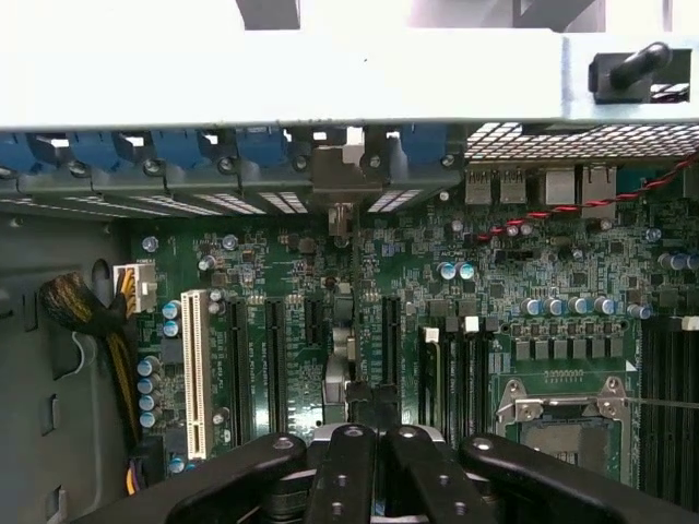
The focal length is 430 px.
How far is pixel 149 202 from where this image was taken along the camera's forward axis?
151mm

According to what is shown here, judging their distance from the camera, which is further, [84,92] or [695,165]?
[695,165]

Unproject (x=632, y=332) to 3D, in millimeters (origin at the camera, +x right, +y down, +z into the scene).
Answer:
(158, 36, 236)

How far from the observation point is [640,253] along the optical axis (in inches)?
9.23

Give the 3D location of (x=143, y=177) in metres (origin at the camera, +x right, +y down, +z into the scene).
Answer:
(-0.056, -0.025, 0.118)

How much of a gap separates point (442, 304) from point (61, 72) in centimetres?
19.1

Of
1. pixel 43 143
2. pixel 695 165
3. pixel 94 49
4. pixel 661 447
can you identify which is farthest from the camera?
pixel 661 447

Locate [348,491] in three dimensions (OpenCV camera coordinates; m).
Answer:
(0.000, 0.041, 0.078)

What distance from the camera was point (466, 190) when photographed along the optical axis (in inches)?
8.44

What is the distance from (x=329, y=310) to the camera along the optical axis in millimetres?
230

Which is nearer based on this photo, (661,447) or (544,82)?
(544,82)

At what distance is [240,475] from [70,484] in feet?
0.47

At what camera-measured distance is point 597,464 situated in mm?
237

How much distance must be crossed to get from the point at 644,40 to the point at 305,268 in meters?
0.17

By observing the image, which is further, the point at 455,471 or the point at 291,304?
the point at 291,304

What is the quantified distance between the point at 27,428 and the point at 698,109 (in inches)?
8.72

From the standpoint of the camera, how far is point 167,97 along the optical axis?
0.08 meters

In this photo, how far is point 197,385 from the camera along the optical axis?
0.22 metres

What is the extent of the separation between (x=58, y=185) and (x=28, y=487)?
11.9cm

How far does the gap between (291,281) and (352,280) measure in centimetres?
3.3

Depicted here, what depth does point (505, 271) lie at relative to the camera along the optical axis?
232 mm

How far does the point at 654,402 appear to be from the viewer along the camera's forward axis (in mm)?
232

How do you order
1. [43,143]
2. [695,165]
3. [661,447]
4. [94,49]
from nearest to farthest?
[94,49]
[43,143]
[695,165]
[661,447]
